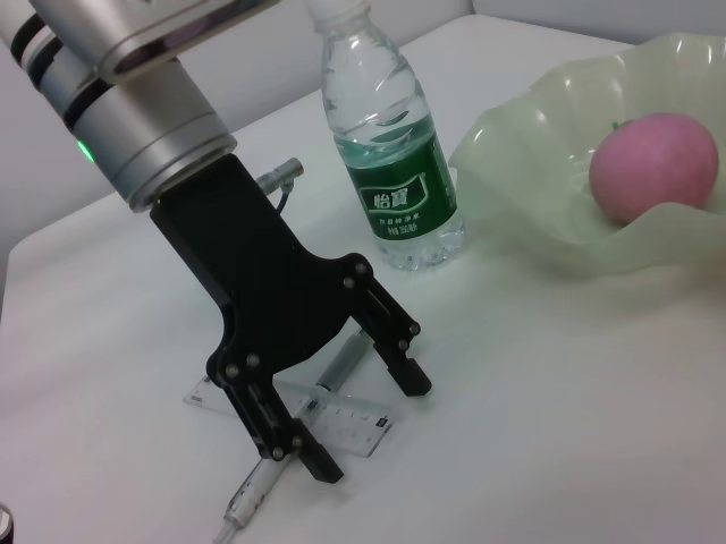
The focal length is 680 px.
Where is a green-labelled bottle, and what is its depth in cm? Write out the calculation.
Location: (391, 170)
Edge pixels: (336, 145), (430, 113)
Apparent size = √((430 − 336)² + (145 − 113)²) = 99 px
True size ≈ 5.7 cm
Distance from the camera = focal length × true size ÷ apparent size = 680 × 5.7 ÷ 99 = 39.2 cm
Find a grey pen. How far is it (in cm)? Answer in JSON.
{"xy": [338, 372], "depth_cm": 38.1}
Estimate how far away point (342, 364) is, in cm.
38.5
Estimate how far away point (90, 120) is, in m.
0.258
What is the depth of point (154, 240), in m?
0.628
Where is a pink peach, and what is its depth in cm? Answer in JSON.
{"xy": [652, 164], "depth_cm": 36.3}
